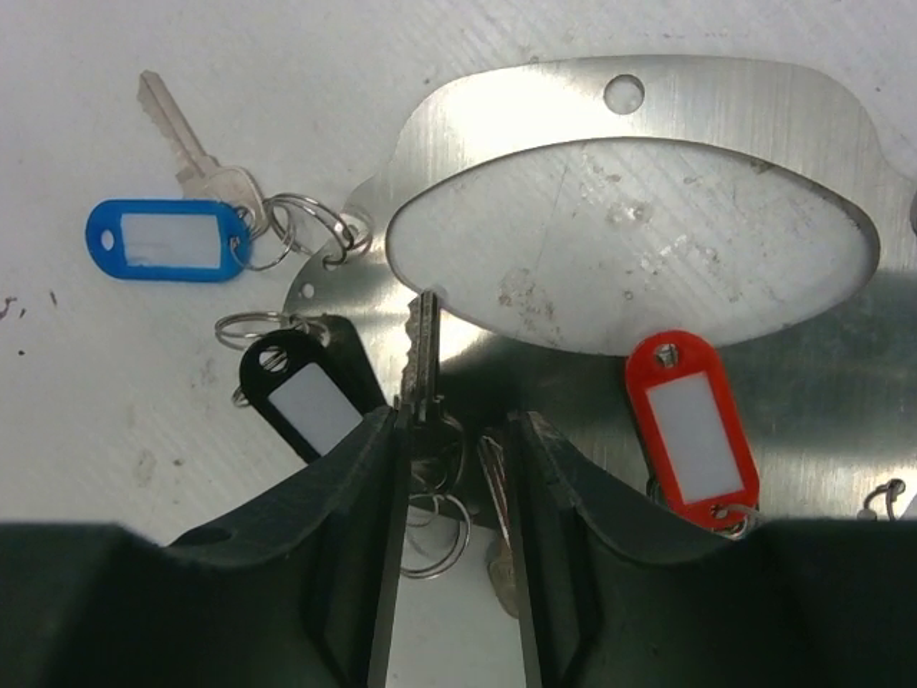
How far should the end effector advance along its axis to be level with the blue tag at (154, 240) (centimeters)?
The remaining forward travel before the fingers are even with the blue tag at (154, 240) is 5.0 cm.
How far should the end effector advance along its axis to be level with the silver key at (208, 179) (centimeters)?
The remaining forward travel before the fingers are even with the silver key at (208, 179) is 5.9 cm.
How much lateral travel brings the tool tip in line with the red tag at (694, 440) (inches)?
The horizontal offset in the image from the tool tip to the red tag at (694, 440) is 2.3 in to the right.
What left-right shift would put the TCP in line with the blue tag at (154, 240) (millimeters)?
The off-center distance of the blue tag at (154, 240) from the gripper centerline is 84 mm to the left.
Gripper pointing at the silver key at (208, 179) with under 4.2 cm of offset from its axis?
No.
